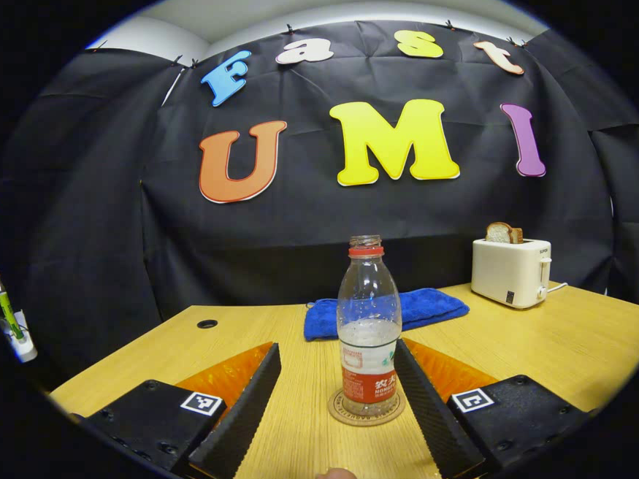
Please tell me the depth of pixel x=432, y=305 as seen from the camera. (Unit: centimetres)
41.1 centimetres
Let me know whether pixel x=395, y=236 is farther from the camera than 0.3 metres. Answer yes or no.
Yes
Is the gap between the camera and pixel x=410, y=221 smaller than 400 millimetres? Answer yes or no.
No
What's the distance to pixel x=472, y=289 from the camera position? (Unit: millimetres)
503 millimetres
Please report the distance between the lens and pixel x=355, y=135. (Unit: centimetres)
56.5 centimetres
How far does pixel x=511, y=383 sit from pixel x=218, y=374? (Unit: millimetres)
142 millimetres
